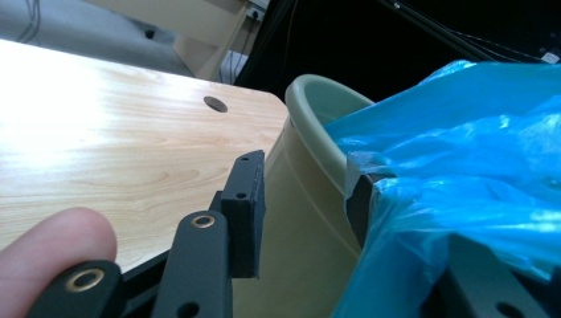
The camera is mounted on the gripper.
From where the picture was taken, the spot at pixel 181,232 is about 6.8cm away.
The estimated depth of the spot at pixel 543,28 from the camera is 97.0cm.
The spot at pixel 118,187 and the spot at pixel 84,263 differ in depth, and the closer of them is the spot at pixel 84,263.
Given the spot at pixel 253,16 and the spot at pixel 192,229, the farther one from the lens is the spot at pixel 253,16.
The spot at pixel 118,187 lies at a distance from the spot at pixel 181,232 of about 26.9cm.
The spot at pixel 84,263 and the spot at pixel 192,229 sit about 2.3cm from each other.
